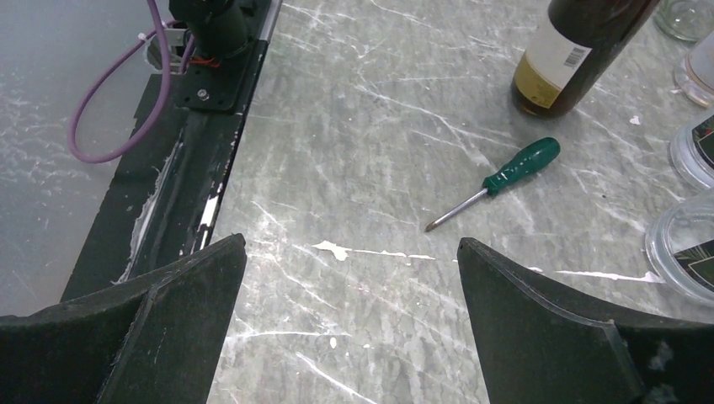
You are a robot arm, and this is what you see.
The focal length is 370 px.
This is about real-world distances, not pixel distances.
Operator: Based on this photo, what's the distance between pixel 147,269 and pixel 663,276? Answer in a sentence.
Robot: I'd say 475mm.
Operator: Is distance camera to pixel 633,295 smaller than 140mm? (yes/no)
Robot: no
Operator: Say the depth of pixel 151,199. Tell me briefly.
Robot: 371mm from the camera.
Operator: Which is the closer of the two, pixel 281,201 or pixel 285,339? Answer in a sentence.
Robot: Pixel 285,339 is the nearer one.
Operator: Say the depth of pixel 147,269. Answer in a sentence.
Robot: The depth is 344mm.
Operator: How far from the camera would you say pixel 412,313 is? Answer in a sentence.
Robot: It's roughly 325mm from the lens.
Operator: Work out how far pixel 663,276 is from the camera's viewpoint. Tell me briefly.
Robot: 325mm, roughly.
